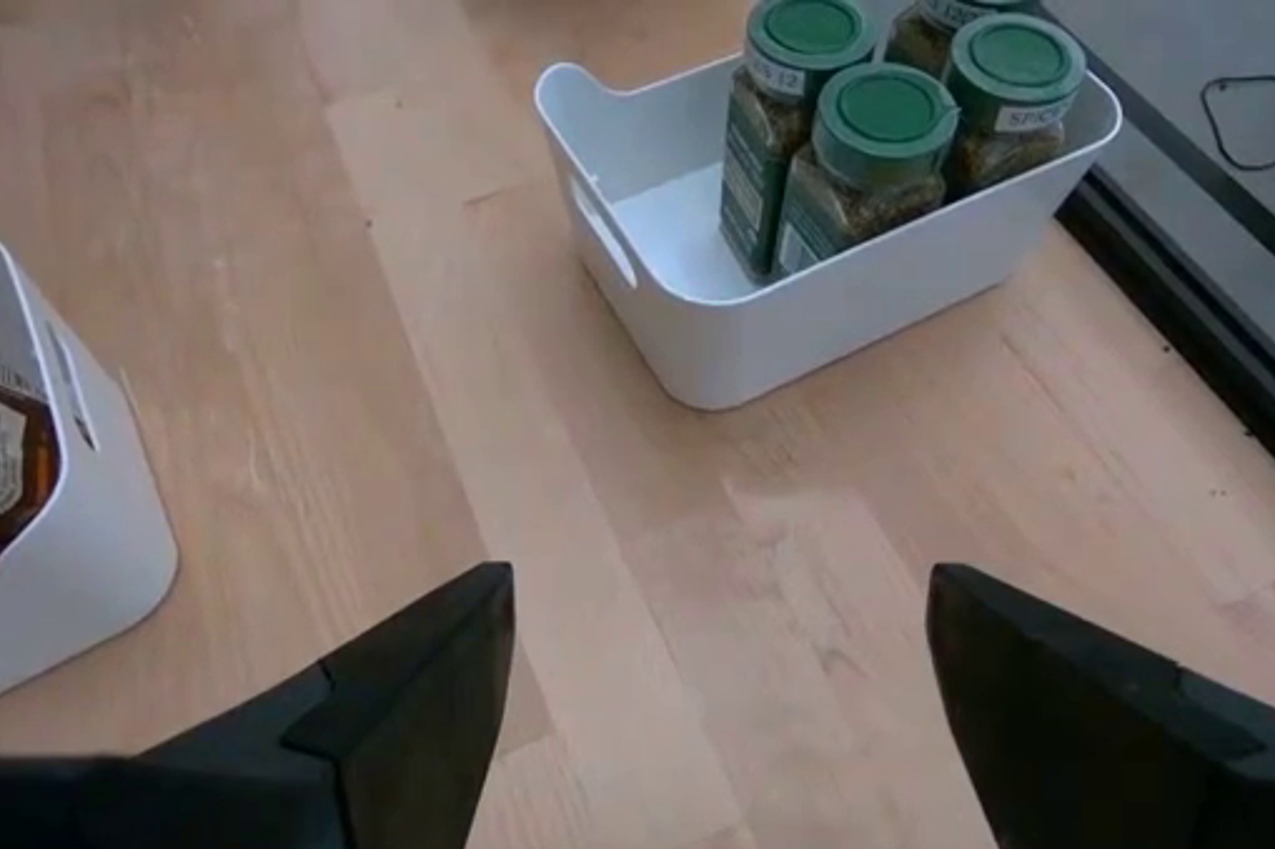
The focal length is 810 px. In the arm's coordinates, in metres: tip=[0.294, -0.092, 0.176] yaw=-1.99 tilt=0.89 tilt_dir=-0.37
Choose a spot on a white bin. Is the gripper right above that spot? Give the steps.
White bin: pixel (86, 564)
Going straight down, the gripper lands at: (715, 789)
Gap right in the picture: about -0.197 m
Gap up in the picture: about 0.060 m
Picture right, in the arm's axes = (cos(yaw), sin(yaw)) = (cos(-1.99), sin(-1.99)) = (-0.407, -0.913)
Picture up, in the arm's axes = (-sin(yaw), cos(yaw)) = (0.913, -0.407)
Move = gap right * picture right + gap up * picture up = -0.197 * (-0.407, -0.913) + 0.060 * (0.913, -0.407) = (0.135, 0.155) m
New position = tip + move = (0.294, -0.092) + (0.135, 0.155) = (0.429, 0.063) m
Length of the move = sqrt(0.135^2 + 0.155^2) = 0.206 m
Lined up (within 0.02 m)? 0.206 >= 0.02, so no
